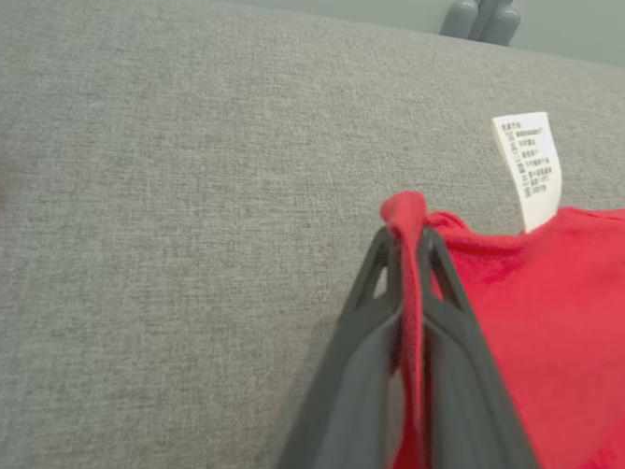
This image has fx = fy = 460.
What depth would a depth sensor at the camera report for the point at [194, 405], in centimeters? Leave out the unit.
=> 13.4
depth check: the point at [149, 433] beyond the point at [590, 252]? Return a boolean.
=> false
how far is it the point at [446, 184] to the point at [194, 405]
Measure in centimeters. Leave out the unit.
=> 12.7
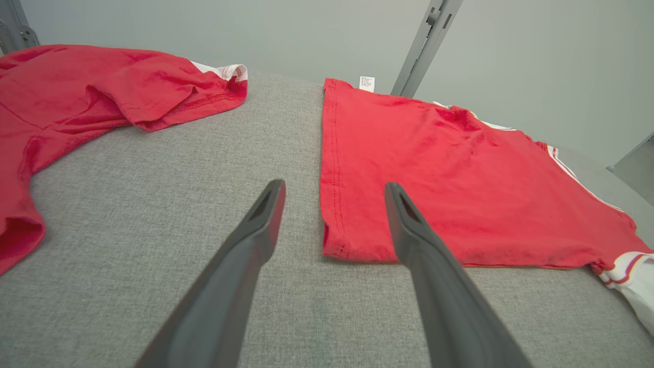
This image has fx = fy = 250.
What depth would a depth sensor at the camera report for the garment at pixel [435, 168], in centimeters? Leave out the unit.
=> 27.0
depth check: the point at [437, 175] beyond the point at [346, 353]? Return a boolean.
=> true
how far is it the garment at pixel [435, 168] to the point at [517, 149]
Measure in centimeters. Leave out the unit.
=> 19.6
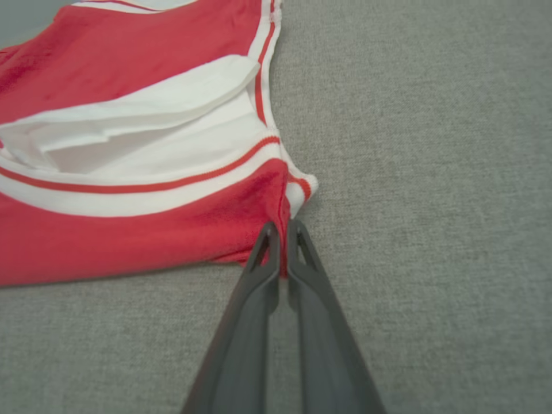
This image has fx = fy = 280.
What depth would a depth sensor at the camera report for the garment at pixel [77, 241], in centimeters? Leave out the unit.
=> 11.9
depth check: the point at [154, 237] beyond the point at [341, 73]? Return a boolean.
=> false
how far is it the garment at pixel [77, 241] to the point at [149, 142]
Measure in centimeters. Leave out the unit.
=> 5.4
